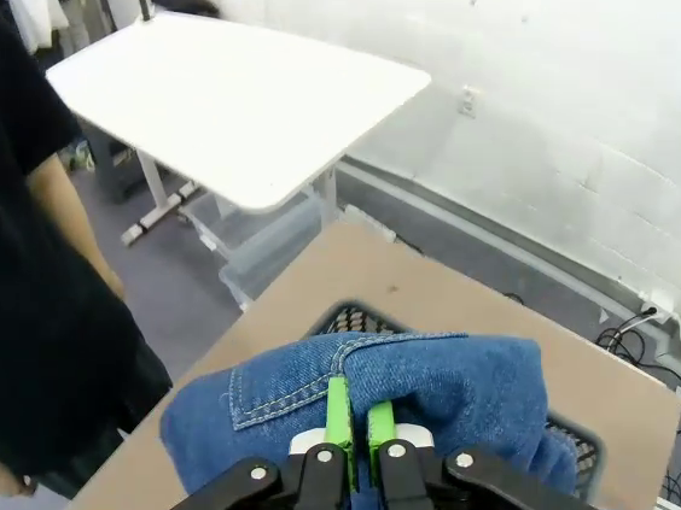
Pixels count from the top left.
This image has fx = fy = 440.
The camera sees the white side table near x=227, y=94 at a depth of 0.94 meters.
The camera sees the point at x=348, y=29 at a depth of 1.55 meters.
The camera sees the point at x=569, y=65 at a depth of 1.11 meters.
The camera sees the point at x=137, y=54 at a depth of 1.15 meters.
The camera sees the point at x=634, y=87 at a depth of 1.01 meters.
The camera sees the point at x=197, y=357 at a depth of 1.45 meters.
